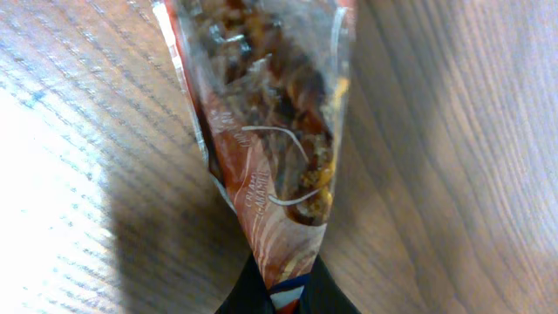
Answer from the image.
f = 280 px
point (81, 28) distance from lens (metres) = 0.067
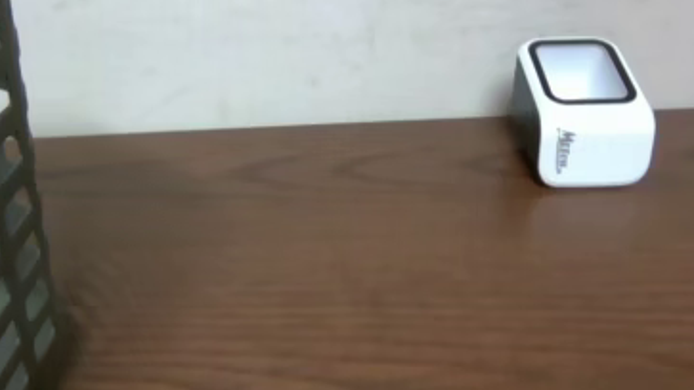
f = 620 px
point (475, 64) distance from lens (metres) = 0.611
